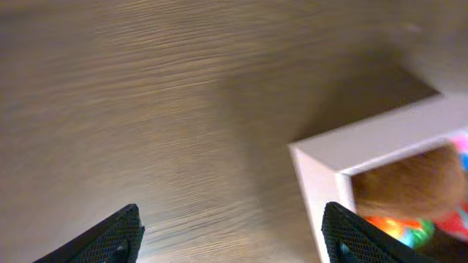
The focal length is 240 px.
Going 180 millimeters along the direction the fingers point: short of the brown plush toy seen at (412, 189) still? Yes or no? No.
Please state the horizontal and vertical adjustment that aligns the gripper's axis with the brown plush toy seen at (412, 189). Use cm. Go 15.7 centimeters right and 6.5 centimeters down.
